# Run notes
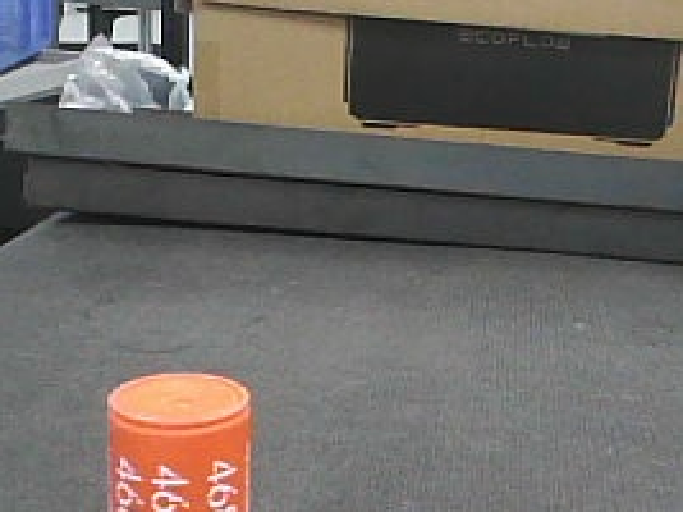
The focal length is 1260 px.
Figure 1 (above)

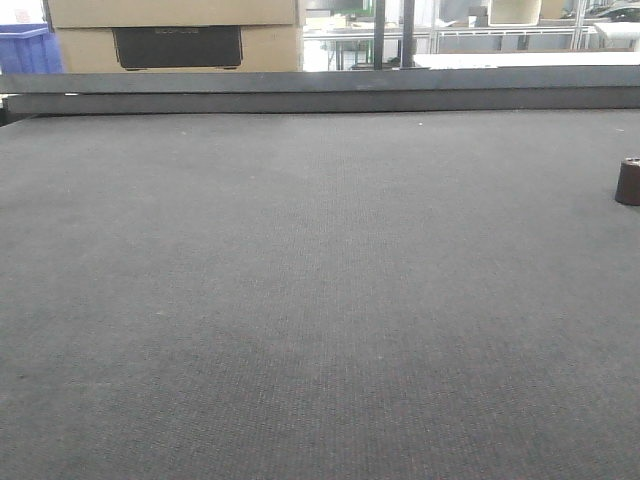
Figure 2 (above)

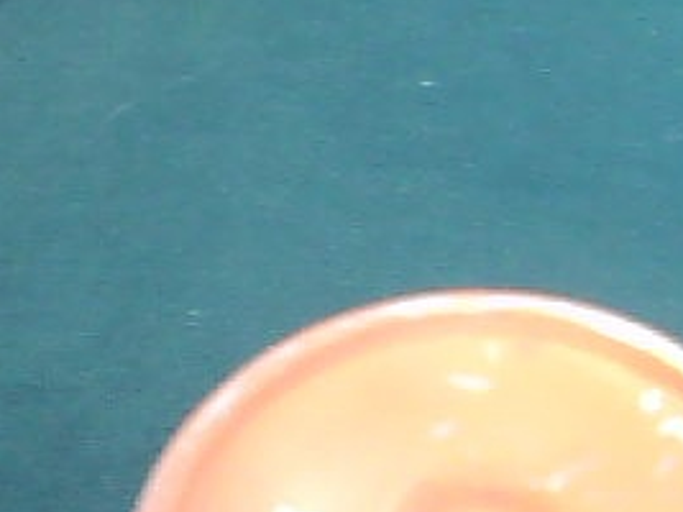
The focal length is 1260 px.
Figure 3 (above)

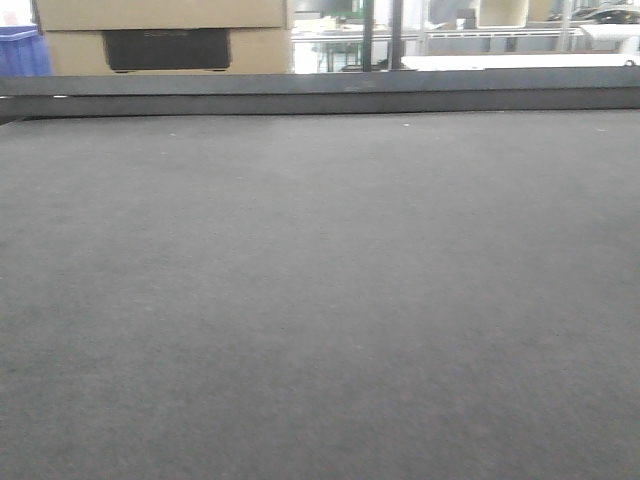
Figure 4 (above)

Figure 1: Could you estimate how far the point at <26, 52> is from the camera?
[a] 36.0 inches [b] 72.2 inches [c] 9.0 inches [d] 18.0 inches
[b]
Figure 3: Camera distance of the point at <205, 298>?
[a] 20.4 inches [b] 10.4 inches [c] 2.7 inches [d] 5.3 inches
[a]
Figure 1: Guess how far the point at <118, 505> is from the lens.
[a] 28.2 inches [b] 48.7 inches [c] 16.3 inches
[c]
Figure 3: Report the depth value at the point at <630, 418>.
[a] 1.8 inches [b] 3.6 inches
[b]
